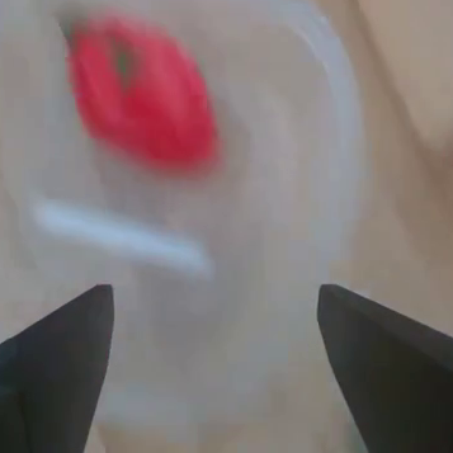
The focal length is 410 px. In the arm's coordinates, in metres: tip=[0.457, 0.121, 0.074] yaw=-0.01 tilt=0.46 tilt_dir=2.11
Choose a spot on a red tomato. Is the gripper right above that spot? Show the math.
Red tomato: pixel (137, 80)
Spot straight below the gripper: (250, 273)
Offset right in the picture ≈ -0.041 m
Offset up in the picture ≈ 0.078 m
Picture right, in the arm's axes = (cos(yaw), sin(yaw)) = (cos(-0.01), sin(-0.01)) = (1.000, -0.010)
Picture up, in the arm's axes = (-sin(yaw), cos(yaw)) = (0.010, 1.000)
Move = offset right · picture right + offset up · picture up = -0.041 · (1.000, -0.010) + 0.078 · (0.010, 1.000) = (-0.040, 0.078) m
Target = tip + move = (0.457, 0.121) + (-0.040, 0.078) = (0.417, 0.199) m
Distance to move = √((-0.040)² + 0.078²) = 0.088 m
Lined up (within 0.02 m)? 0.088 ≥ 0.02, so no
